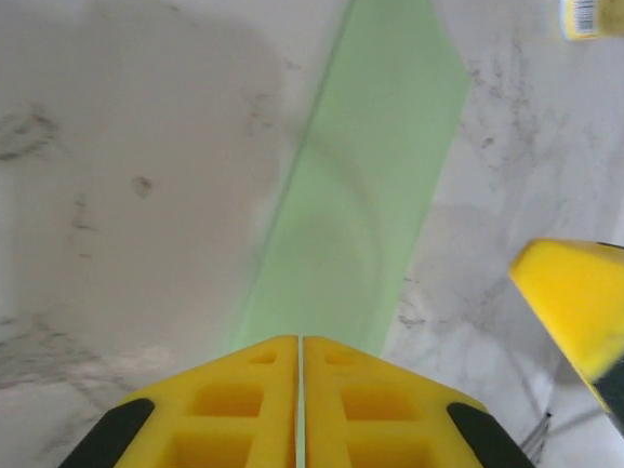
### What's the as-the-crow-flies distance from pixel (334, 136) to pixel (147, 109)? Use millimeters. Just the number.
67

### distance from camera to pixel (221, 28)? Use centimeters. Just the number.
10.4

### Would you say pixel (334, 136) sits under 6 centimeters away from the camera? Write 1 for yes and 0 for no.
0

